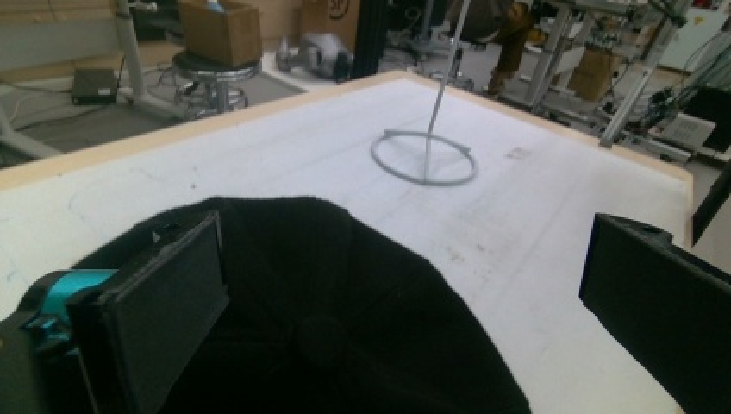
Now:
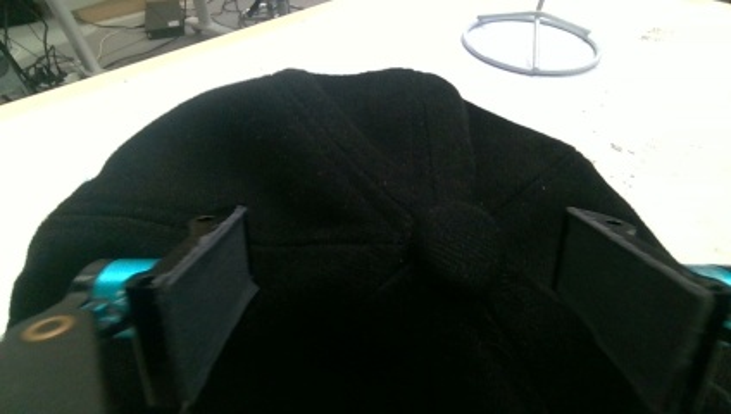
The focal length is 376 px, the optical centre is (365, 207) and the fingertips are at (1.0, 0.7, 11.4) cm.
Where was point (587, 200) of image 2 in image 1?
[430, 302]
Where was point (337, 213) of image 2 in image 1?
[245, 319]
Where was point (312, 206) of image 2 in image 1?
[228, 312]
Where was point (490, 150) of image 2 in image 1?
[368, 263]
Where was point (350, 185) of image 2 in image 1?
[254, 301]
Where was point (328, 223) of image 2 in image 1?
[239, 326]
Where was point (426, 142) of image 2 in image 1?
[314, 265]
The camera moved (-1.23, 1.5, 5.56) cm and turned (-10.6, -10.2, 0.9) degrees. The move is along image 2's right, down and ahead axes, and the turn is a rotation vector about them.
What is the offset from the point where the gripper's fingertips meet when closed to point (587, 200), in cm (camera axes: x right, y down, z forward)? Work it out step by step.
Match in image 1: (430, 302)
Lens distortion: small
Without the rotation = (430, 302) rotated by (10.6, 10.2, -0.9) degrees = (500, 232)
Disparity in x = 500 − 587 = -87 px
Pixels from centre = 500 − 365 = 135 px
Depth = (focal length × move right − pixels from centre × move ahead) ÷ disparity = (376 × (-1.23) − 135 × 5.56) ÷ (-87) = (-462.48 − 750.6) ÷ (-87) = -1213.08 ÷ (-87) = 13.9 cm
Right of the camera = (x − centre x) × depth ÷ focal length = (587 − 365) × 13.9 ÷ 376 = 8.2 cm
Down from the camera = (y − centre y) × depth ÷ focal length = (200 − 207) × 13.9 ÷ 376 = -0.3 cm
Offset = (right, down, depth) − fingertips = (8.2, -0.3, 13.9) − (1.0, 0.7, 11.4) = (7.2, -1.0, 2.5) cm
Between the fingers? no
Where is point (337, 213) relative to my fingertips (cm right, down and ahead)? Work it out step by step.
Match in image 1: (245, 319)
Lens distortion: small, but there's too little parallax to triangulate reliably
Depth ≈ 13.6 cm
Right of the camera = (x − centre x) × depth ÷ focal length = (337 − 365) × 13.6 ÷ 376 = -1.0 cm
Down from the camera = (y − centre y) × depth ÷ focal length = (213 − 207) × 13.6 ÷ 376 = 0.2 cm
Offset = (right, down, depth) − fingertips = (-1.0, 0.2, 13.6) − (1.0, 0.7, 11.4) = (-2.0, -0.5, 2.2) cm
Between the fingers? no
